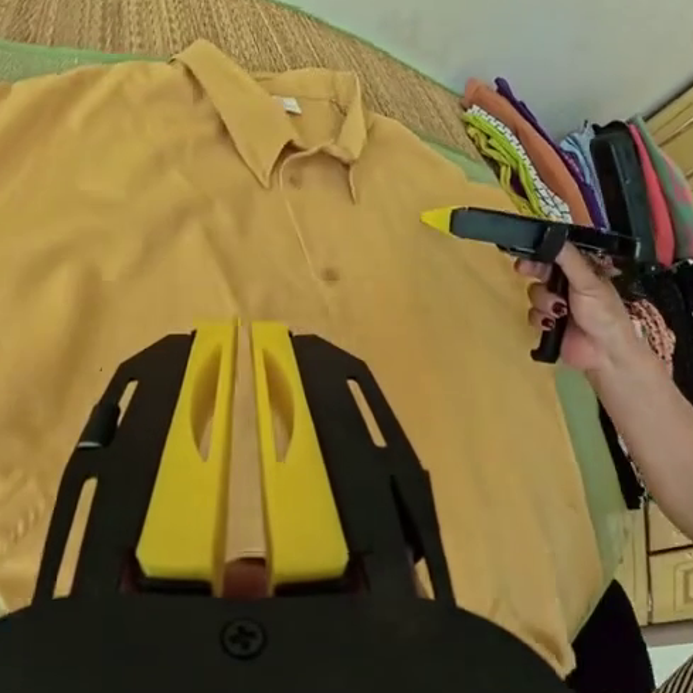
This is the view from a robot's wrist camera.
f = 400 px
Depth to the point at (316, 226), please.
33 cm.
Depth reading at the point at (316, 206)?
34 cm.
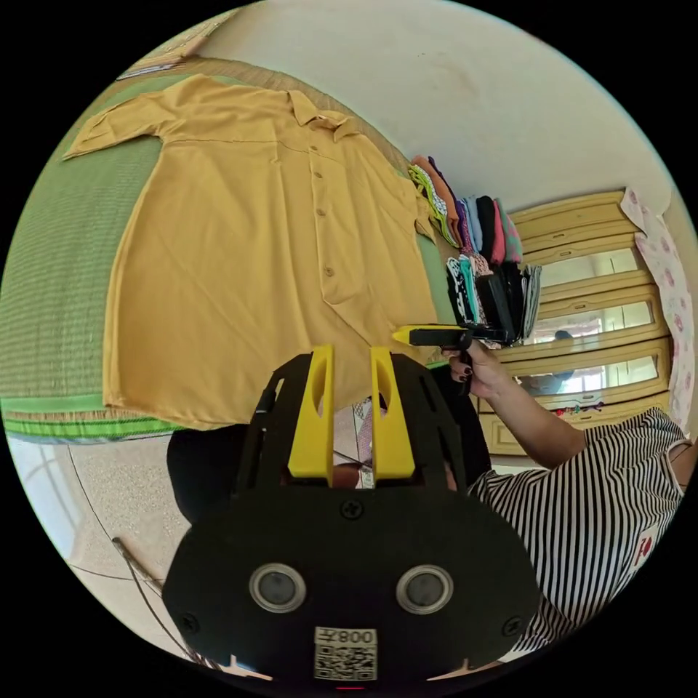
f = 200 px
Depth to the point at (206, 256), please.
16 cm.
Depth reading at the point at (334, 259)?
28 cm.
